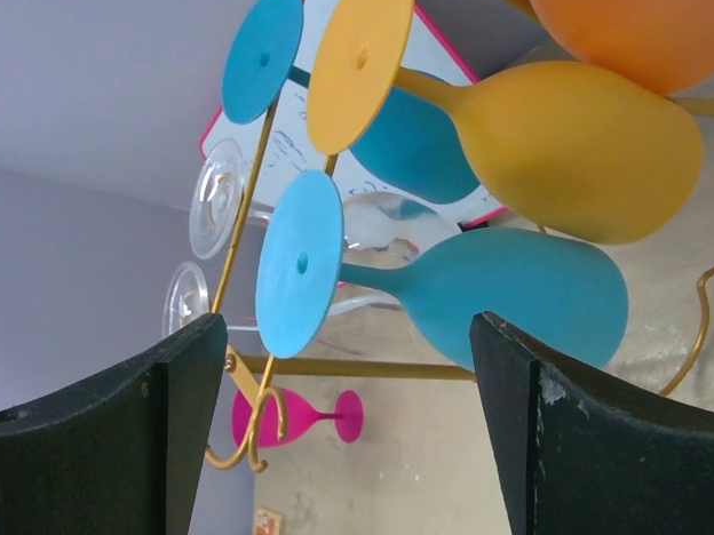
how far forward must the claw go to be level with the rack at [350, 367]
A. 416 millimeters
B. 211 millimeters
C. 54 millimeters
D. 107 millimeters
C
